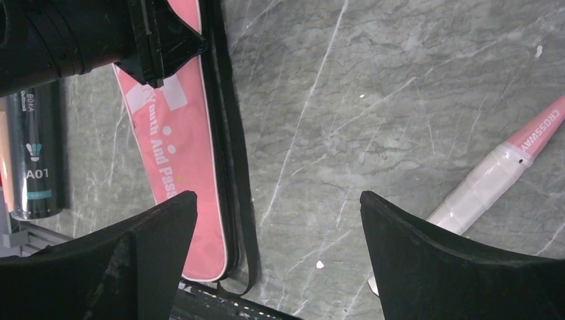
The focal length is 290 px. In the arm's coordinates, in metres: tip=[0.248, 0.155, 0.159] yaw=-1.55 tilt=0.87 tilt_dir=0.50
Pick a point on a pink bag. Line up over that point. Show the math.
Pink bag: at (185, 117)
Spot straight below the gripper: (356, 161)
Offset right in the picture: about -0.201 m
Offset up in the picture: about 0.043 m
Picture right, in the arm's axes = (cos(yaw), sin(yaw)) = (cos(-1.55), sin(-1.55)) = (0.021, -1.000)
Picture up, in the arm's axes = (-sin(yaw), cos(yaw)) = (1.000, 0.021)
Move = offset right * picture right + offset up * picture up = -0.201 * (0.021, -1.000) + 0.043 * (1.000, 0.021) = (0.039, 0.202) m
Goal = tip + move = (0.248, 0.155) + (0.039, 0.202) = (0.287, 0.357) m
Distance to move = sqrt(0.039^2 + 0.202^2) = 0.206 m
Already lined up (within 0.02 m)? 0.206 >= 0.02, so no
